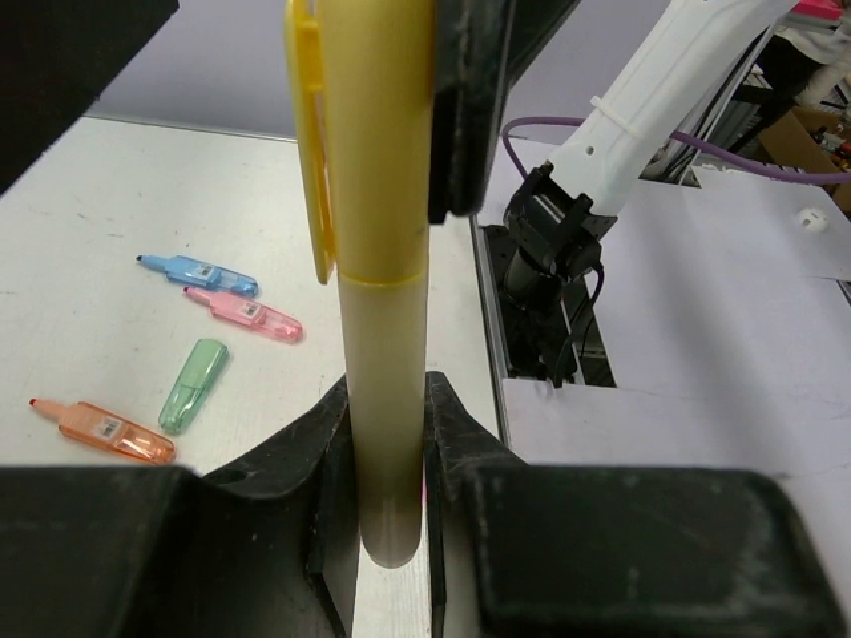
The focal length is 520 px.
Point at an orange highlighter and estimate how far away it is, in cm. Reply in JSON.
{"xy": [84, 422], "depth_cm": 38.5}
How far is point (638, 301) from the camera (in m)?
0.60
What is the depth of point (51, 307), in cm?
45.1
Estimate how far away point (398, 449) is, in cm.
9.9
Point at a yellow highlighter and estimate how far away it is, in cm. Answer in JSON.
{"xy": [359, 56], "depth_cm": 6.0}
